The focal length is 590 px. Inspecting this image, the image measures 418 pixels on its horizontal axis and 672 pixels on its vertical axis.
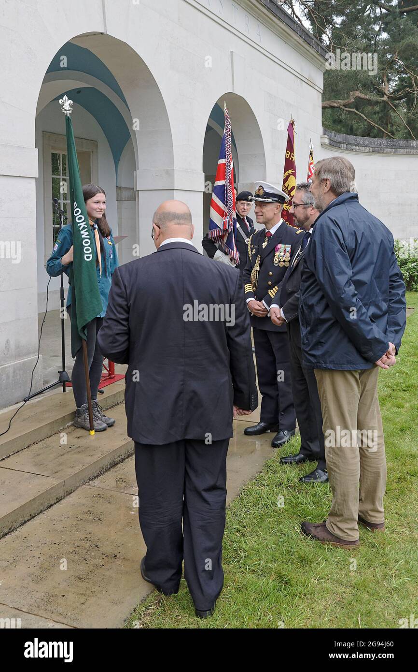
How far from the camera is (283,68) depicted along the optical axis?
10875 mm

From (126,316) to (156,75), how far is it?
5.19 meters

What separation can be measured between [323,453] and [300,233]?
178cm

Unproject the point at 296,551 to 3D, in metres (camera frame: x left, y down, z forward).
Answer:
(-0.47, 1.17, 3.23)

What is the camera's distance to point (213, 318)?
2645 millimetres

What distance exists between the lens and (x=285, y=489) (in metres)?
3.99

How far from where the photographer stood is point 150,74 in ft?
22.5

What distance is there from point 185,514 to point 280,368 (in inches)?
90.2

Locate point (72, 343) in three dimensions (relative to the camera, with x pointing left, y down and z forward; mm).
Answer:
(1076, 55, 4684)

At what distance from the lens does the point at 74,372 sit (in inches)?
186

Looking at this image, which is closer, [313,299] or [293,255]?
[313,299]

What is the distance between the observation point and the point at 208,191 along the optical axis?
15.9m

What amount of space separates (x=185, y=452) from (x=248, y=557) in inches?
32.8

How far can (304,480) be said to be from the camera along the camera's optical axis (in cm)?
409

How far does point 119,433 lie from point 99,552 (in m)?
1.60

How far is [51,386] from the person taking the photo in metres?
5.33

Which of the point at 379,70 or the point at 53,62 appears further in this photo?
the point at 379,70

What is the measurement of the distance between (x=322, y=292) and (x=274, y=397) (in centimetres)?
206

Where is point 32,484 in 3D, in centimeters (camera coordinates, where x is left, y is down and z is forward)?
(113, 95, 382)

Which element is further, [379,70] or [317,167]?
[379,70]

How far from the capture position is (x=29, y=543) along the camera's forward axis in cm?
336

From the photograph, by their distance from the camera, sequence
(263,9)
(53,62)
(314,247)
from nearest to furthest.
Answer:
(314,247)
(53,62)
(263,9)

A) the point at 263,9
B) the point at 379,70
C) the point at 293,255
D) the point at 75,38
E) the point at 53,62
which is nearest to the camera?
the point at 293,255
